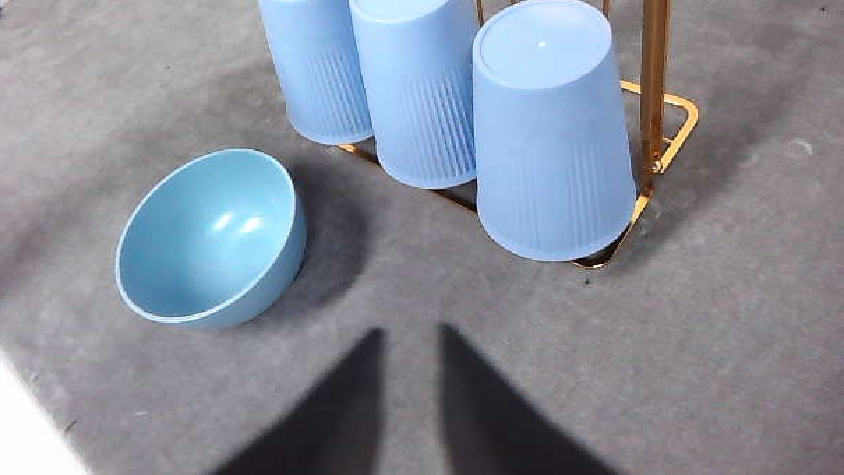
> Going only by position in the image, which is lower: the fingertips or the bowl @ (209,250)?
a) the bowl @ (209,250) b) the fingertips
b)
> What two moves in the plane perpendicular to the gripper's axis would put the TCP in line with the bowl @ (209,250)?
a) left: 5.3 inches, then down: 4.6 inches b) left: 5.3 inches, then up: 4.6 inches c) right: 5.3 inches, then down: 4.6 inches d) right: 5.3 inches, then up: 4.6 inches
a)
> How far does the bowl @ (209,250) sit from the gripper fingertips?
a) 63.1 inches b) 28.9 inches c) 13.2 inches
c)
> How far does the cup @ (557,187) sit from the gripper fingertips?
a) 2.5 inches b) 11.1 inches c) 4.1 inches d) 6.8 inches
d)
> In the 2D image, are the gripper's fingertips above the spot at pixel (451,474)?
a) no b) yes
b)
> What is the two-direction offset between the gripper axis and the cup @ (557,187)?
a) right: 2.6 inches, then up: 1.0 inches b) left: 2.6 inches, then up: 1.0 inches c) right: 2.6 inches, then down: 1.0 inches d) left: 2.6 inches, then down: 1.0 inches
c)
